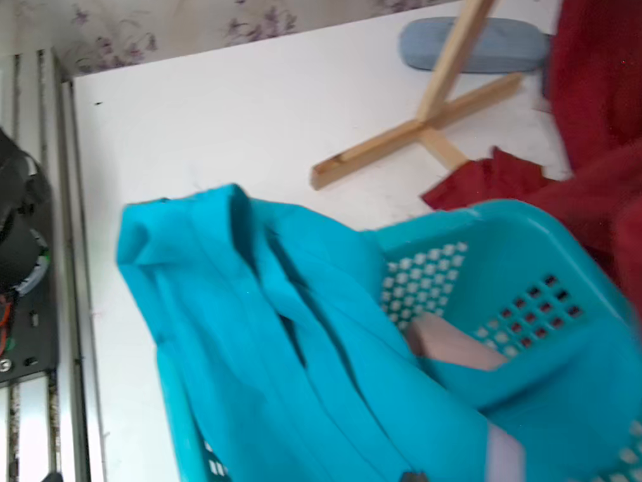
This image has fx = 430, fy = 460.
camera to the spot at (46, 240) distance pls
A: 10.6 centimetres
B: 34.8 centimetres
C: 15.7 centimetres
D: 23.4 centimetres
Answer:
B
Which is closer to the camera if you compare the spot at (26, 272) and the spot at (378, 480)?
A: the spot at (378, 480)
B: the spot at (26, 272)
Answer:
A
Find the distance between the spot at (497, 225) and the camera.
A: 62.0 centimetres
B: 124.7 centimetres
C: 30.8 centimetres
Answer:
C
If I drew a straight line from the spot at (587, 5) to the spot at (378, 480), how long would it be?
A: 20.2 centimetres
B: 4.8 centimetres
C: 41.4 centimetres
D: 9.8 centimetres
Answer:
C
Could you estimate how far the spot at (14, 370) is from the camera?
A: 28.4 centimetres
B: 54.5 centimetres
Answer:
A
